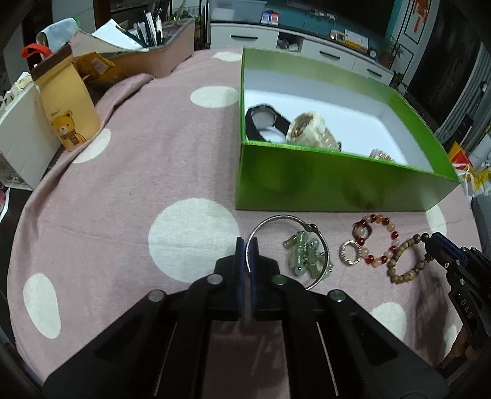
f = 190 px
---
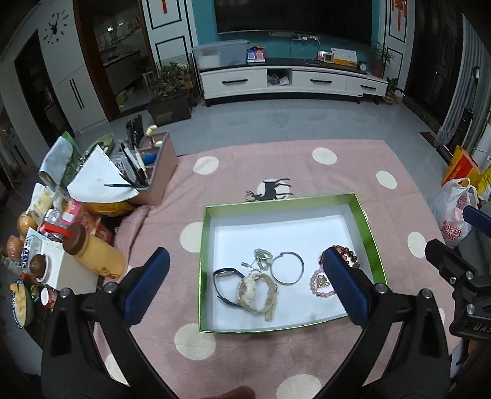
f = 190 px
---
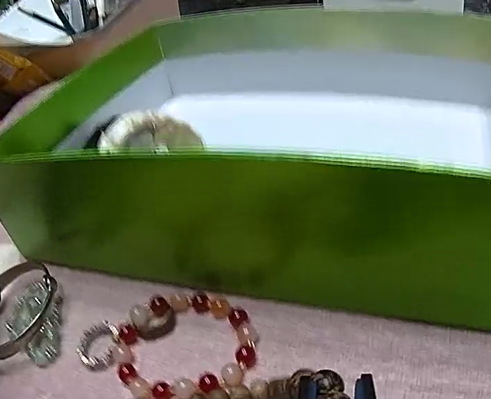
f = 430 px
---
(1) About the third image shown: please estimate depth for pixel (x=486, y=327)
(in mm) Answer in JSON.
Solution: {"value_mm": 139}
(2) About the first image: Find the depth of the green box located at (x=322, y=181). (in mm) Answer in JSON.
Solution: {"value_mm": 117}
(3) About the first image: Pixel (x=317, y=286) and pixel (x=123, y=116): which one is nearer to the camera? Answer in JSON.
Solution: {"value": "pixel (x=317, y=286)"}
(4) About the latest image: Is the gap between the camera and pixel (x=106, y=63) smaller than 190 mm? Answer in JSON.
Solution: {"value": false}
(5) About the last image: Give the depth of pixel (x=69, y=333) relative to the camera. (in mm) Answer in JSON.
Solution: {"value_mm": 188}
